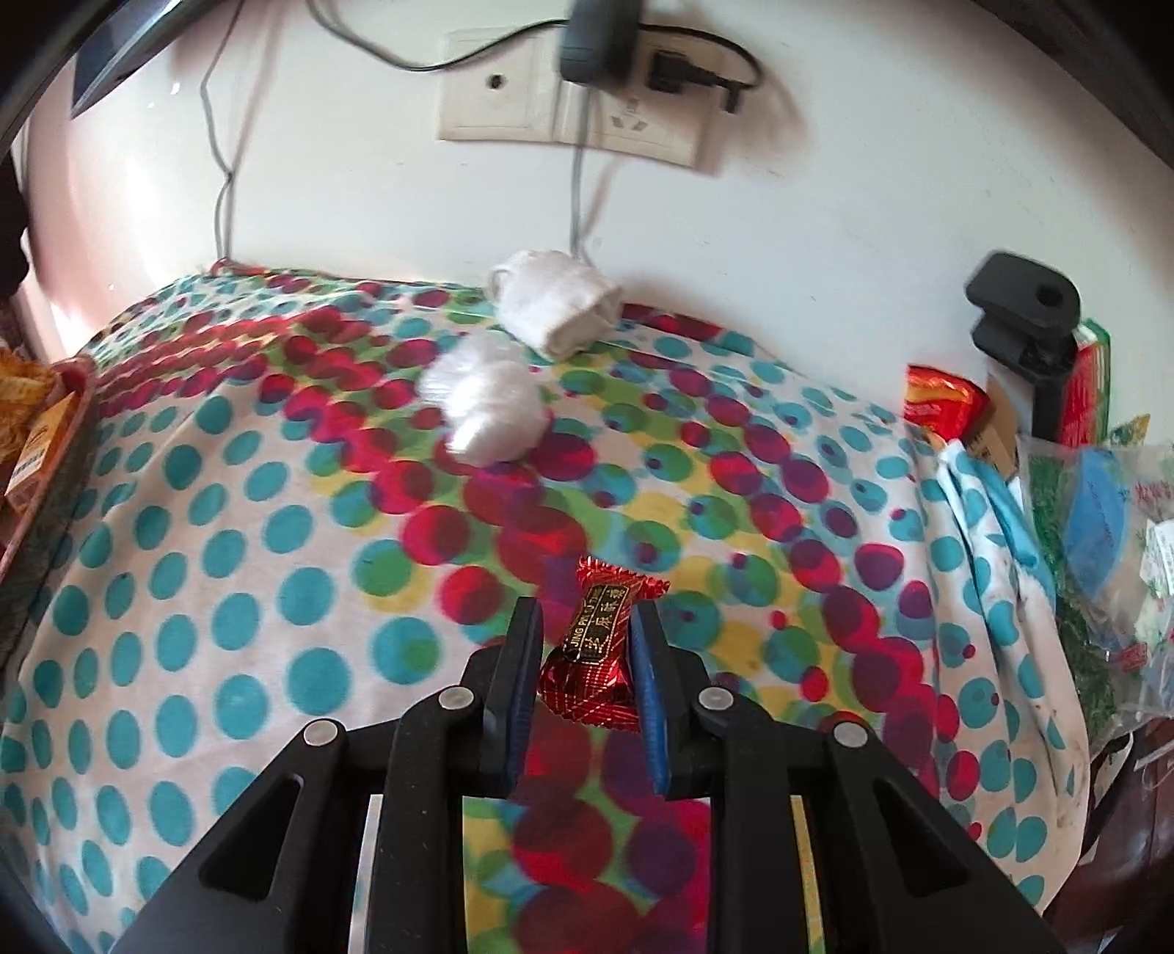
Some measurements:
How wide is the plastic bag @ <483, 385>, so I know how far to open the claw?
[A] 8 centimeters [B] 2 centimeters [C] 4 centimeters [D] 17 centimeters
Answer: [C] 4 centimeters
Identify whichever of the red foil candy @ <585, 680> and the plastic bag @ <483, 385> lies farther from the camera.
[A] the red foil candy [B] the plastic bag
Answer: [B] the plastic bag
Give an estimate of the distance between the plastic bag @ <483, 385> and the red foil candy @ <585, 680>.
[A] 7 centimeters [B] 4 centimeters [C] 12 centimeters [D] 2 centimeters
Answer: [C] 12 centimeters
